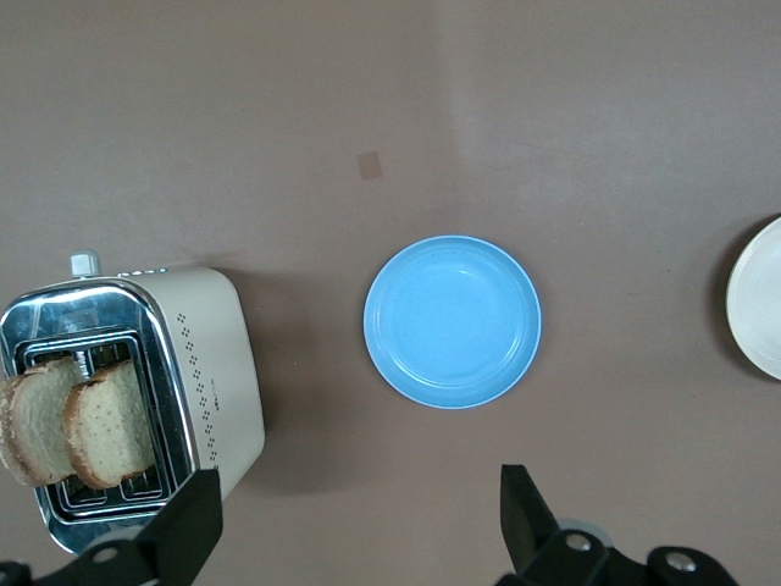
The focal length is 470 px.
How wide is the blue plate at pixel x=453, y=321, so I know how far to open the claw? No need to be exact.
about 0.20 m

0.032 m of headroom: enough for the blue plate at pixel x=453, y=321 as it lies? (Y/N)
Y

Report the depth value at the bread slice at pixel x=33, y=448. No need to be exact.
about 0.38 m

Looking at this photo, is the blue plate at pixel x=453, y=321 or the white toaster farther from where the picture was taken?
the blue plate

